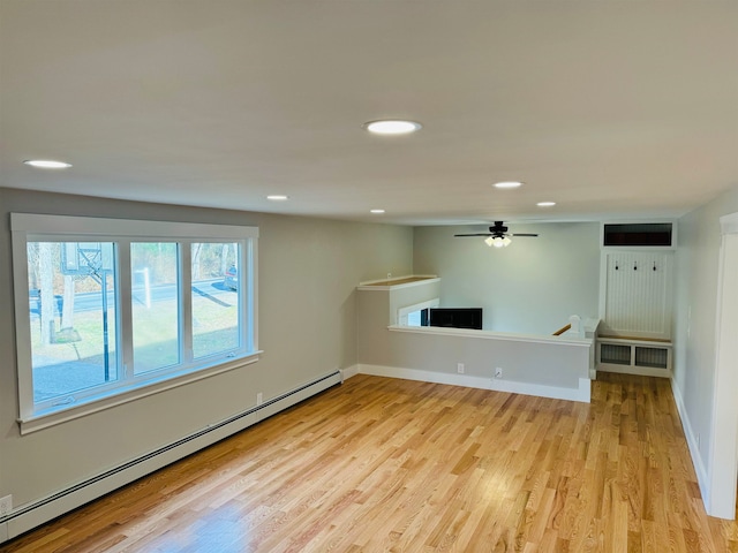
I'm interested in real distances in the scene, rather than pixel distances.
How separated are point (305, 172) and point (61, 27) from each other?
144 centimetres

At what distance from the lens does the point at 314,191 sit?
9.49 ft

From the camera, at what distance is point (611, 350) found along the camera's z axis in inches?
273

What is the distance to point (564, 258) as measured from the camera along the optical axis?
7.46 meters

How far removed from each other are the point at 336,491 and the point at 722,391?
2.72m

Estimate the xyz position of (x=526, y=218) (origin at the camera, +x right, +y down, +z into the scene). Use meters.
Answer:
(1.97, -0.73, 6.04)

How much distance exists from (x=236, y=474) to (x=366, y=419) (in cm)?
159

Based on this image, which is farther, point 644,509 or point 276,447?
point 276,447

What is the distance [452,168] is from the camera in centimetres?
203

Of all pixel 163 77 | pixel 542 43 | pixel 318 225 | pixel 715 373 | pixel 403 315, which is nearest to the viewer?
pixel 542 43

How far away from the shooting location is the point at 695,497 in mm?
3432

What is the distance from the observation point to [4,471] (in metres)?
2.92

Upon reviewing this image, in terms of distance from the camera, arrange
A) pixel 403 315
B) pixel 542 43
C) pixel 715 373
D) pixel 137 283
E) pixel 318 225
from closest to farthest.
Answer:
pixel 542 43 → pixel 715 373 → pixel 137 283 → pixel 318 225 → pixel 403 315

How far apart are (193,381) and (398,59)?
3.95 m

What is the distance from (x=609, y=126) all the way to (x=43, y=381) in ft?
11.8

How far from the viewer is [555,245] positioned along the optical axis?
7.50 m

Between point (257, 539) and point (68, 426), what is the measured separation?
1.51m

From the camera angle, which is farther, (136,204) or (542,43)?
(136,204)

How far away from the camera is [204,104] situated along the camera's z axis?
1.12 metres

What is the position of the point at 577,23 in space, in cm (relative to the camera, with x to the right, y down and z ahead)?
(30, -36, 69)

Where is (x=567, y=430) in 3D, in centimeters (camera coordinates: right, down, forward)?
(194, 150, 470)

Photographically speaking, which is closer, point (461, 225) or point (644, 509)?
point (644, 509)

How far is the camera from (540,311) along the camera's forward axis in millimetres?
7711
